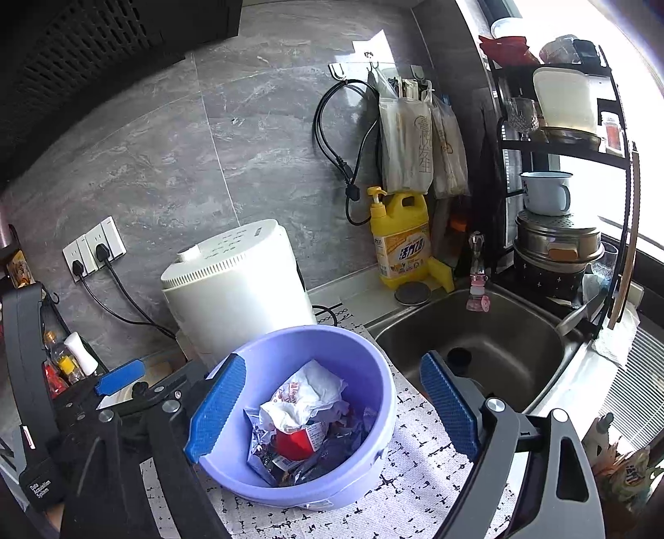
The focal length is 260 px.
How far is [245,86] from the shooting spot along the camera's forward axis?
37.6 centimetres

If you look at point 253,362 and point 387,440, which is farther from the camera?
point 253,362

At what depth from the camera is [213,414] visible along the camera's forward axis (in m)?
0.08

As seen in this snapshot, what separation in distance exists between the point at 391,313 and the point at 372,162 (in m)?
0.34

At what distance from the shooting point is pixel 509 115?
1.124 feet

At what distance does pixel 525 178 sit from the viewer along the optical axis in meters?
0.40

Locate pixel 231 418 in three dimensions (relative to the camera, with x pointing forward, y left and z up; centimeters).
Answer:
(24.7, 11.5, -15.4)

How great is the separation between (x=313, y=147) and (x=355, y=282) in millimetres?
330

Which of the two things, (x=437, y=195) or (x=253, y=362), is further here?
(x=437, y=195)

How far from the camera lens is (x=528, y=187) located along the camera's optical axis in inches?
15.74

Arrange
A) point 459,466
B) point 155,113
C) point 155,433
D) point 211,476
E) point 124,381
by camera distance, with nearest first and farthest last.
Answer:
point 155,433
point 211,476
point 124,381
point 459,466
point 155,113

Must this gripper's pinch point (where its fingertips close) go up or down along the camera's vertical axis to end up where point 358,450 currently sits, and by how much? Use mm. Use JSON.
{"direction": "down", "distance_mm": 76}

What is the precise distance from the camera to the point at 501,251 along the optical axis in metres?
0.50

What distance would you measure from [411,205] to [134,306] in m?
0.68

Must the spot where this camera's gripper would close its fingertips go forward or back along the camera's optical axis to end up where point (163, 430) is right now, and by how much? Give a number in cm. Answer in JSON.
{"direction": "back", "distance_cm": 7.1}

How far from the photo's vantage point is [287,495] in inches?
4.84

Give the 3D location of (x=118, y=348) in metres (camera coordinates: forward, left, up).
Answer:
(0.462, 0.538, -0.162)

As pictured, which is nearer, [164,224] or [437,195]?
[164,224]

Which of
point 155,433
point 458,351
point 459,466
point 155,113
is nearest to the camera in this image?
point 155,433

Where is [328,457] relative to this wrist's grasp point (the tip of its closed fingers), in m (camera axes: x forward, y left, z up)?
(0.089, 0.004, -0.141)

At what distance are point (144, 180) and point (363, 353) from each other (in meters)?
0.51

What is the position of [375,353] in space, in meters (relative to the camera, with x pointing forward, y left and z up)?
(0.223, -0.039, -0.063)

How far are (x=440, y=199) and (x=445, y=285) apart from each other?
221 mm

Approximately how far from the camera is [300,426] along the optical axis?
23.0cm

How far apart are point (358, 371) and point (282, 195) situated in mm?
386

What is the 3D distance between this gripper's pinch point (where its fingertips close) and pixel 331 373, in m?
0.16

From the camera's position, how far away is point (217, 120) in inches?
15.25
